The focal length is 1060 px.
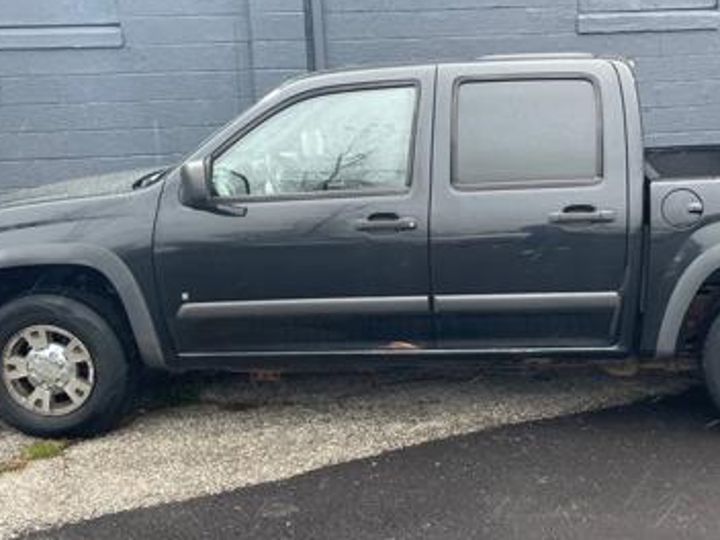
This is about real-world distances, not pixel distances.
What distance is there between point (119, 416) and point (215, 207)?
1.19 metres

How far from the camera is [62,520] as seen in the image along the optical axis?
4.38 metres

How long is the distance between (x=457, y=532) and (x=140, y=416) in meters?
2.20

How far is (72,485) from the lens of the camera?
4.73 meters

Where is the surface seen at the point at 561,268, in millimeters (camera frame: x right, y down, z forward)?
(918, -5, 4763)

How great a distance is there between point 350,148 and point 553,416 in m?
1.68

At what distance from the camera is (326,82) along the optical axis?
5032 mm

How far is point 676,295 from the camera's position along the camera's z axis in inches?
185

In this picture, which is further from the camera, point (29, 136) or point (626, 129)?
point (29, 136)

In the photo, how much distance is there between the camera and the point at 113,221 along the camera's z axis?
16.5 feet

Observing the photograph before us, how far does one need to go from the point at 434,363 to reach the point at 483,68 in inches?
55.7

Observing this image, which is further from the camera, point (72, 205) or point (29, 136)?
point (29, 136)

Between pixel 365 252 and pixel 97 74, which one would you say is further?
pixel 97 74

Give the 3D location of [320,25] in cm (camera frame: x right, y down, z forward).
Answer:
(-32, -199, 870)

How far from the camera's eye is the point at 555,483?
174 inches

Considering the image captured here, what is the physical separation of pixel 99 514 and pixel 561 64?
112 inches

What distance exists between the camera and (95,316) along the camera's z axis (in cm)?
513

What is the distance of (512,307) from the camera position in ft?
15.9

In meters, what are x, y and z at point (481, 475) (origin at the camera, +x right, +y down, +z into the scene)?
(0.53, 0.89, 4.56)

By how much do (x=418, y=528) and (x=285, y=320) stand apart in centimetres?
132

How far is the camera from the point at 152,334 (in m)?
5.08
